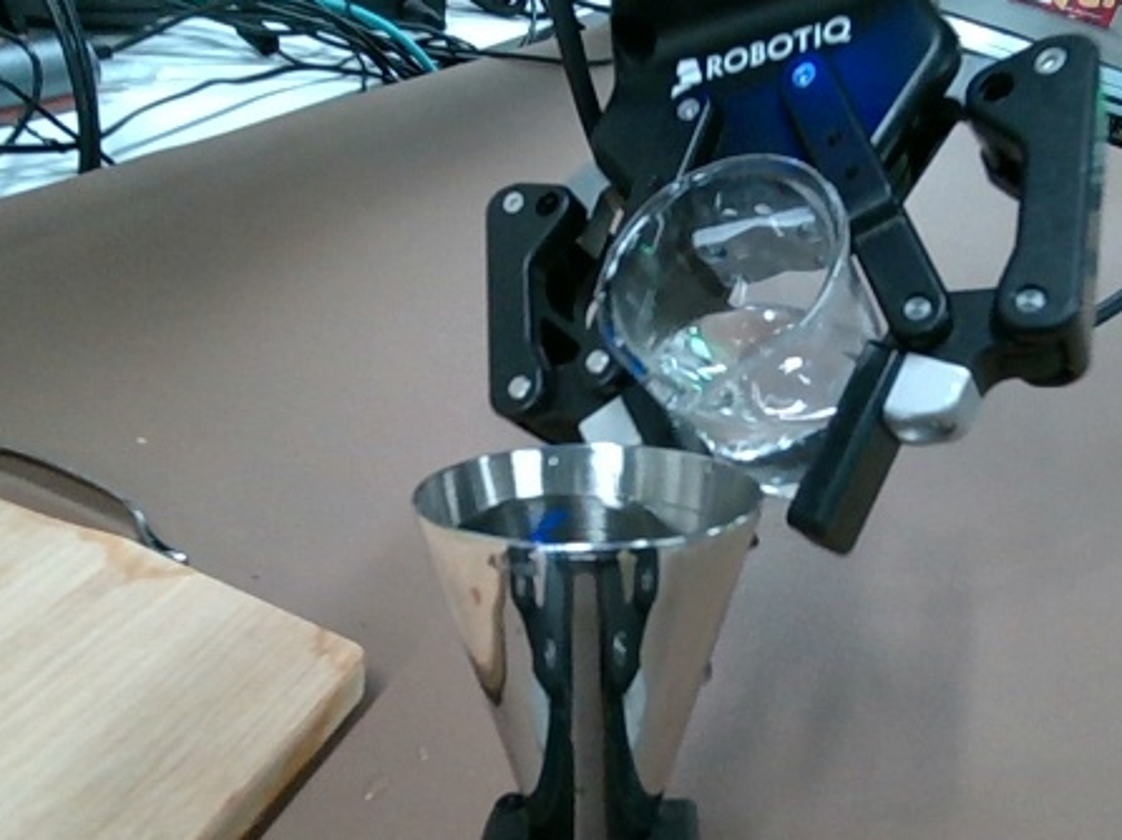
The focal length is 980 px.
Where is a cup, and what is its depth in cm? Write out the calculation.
Pixel: (728, 328)
Edge pixels: (670, 418), (816, 171)
Span in the image = sqrt((816 - 670)^2 + (418 - 171)^2) = 287 px
Actual span: about 5.7 cm
Depth = focal length * actual span / span in the image = 980 * 5.7 / 287 = 19.5 cm
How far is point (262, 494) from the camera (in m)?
0.323
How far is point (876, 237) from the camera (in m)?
0.204
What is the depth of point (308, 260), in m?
0.458
